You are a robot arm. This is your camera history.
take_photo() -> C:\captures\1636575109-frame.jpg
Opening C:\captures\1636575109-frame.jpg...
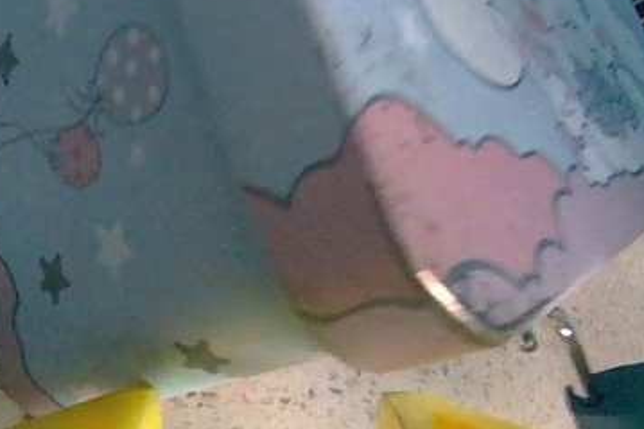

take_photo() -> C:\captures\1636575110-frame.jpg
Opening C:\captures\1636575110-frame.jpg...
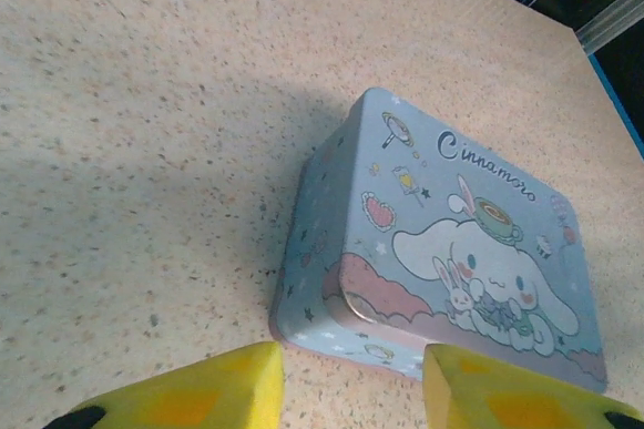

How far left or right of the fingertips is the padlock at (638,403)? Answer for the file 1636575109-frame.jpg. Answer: 2.6 inches to the right, more or less.
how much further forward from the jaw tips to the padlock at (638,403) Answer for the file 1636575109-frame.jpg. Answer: About 1.1 inches along the axis.
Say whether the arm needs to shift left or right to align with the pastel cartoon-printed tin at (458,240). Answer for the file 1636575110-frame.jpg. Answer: Going by the photo, right.
